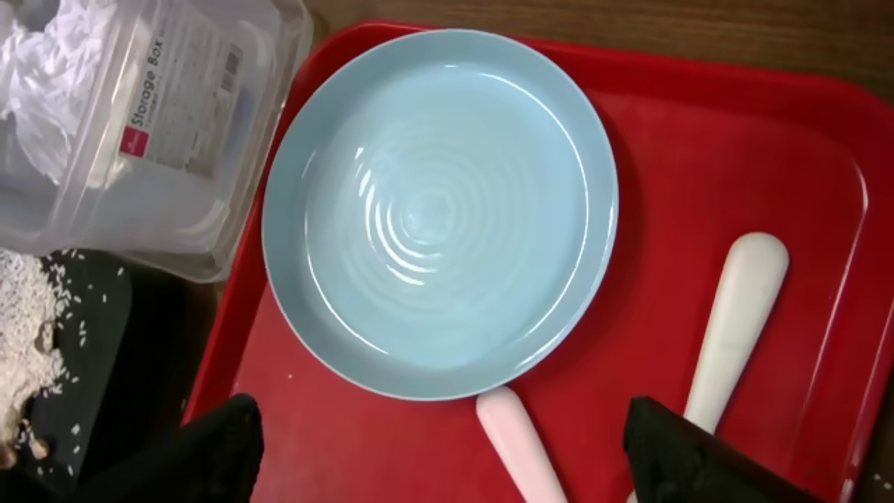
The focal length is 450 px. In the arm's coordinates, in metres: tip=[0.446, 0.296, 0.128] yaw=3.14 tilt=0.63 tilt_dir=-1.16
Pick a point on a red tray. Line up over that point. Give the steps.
Red tray: at (727, 126)
Where the gripper would land: (514, 363)
Error right in the picture: about 0.097 m
Error up in the picture: about 0.107 m
Picture right, in the arm's axes = (cos(yaw), sin(yaw)) = (cos(3.14), sin(3.14)) = (-1.000, 0.002)
Picture up, in the arm's axes = (-sin(yaw), cos(yaw)) = (-0.002, -1.000)
Move = error right * picture right + error up * picture up = 0.097 * (-1.000, 0.002) + 0.107 * (-0.002, -1.000) = (-0.097, -0.107) m
Goal = tip + move = (0.446, 0.296) + (-0.097, -0.107) = (0.349, 0.189) m
Length of the move = sqrt((-0.097)^2 + (-0.107)^2) = 0.144 m
Lined up before the move (within 0.02 m)? 0.144 >= 0.02, so no
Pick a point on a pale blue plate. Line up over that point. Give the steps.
Pale blue plate: at (440, 210)
Where the gripper would land: (514, 363)
Error right in the picture: about -0.040 m
Error up in the picture: about 0.076 m
Picture right, in the arm's axes = (cos(yaw), sin(yaw)) = (cos(3.14), sin(3.14)) = (-1.000, 0.002)
Picture up, in the arm's axes = (-sin(yaw), cos(yaw)) = (-0.002, -1.000)
Move = error right * picture right + error up * picture up = -0.040 * (-1.000, 0.002) + 0.076 * (-0.002, -1.000) = (0.040, -0.076) m
Goal = tip + move = (0.446, 0.296) + (0.040, -0.076) = (0.486, 0.220) m
Length of the move = sqrt(0.040^2 + (-0.076)^2) = 0.086 m
Lined up before the move (within 0.02 m)? 0.086 >= 0.02, so no
